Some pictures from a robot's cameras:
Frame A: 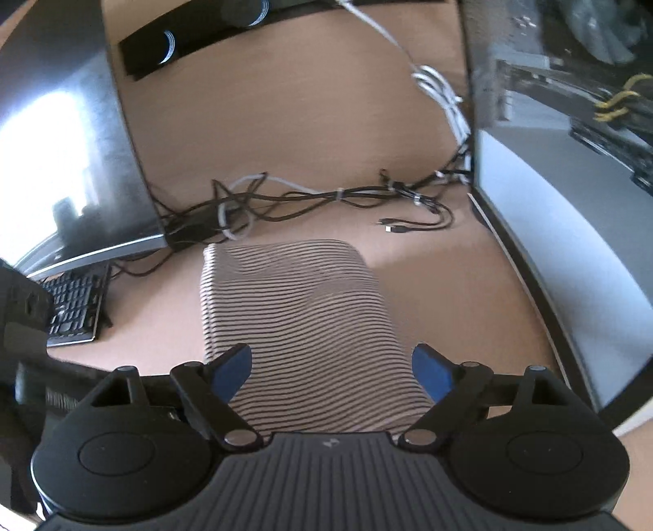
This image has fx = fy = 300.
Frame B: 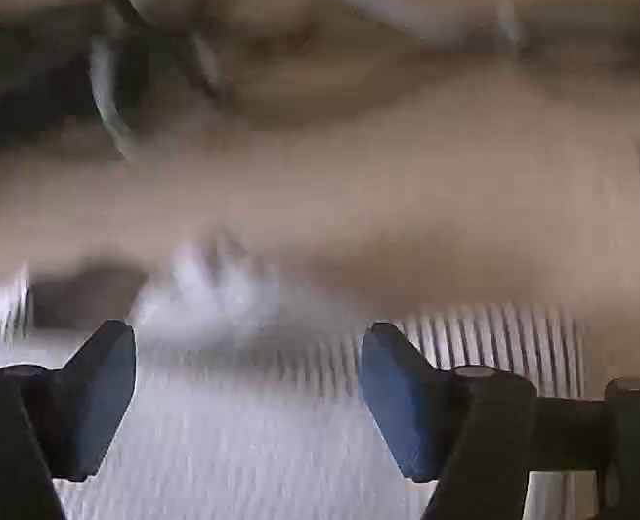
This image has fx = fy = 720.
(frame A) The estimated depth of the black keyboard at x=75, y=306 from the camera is 0.335 m.
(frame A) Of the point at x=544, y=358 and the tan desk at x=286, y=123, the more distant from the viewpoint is the tan desk at x=286, y=123.
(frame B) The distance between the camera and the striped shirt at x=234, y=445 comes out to 0.181 m.
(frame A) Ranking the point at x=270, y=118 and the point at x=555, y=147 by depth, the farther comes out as the point at x=270, y=118.
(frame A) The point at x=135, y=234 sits 0.293 m from the camera.
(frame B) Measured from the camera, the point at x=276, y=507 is 0.170 m away.
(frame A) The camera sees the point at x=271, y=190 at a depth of 0.448 m.
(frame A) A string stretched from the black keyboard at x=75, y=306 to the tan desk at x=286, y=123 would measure 0.420 m.
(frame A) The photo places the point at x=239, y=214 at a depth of 0.438 m.
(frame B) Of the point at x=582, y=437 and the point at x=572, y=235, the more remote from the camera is the point at x=572, y=235.
